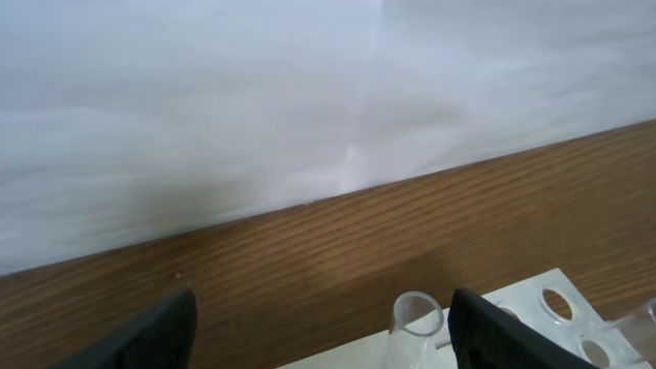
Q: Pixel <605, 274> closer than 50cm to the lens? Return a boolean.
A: True
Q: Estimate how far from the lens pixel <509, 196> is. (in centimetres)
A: Its depth is about 33.5cm.
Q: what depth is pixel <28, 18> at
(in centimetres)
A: 14.3cm or so.
